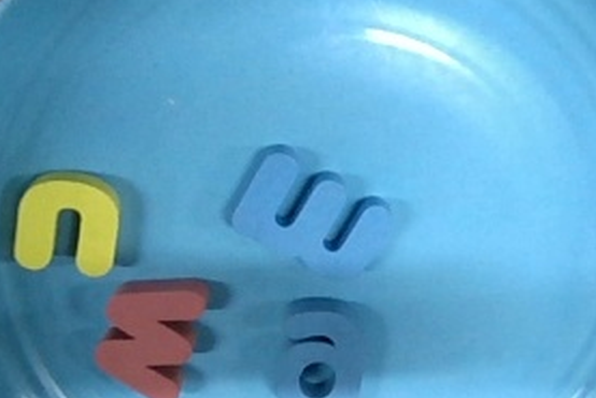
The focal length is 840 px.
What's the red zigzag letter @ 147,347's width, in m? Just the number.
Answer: 0.022
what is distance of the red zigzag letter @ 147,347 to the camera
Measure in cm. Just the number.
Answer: 21.6
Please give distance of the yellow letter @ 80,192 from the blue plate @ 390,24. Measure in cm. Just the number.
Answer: 8.5
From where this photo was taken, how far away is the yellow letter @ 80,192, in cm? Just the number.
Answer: 20.0
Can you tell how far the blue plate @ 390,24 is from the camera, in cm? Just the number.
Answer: 20.3
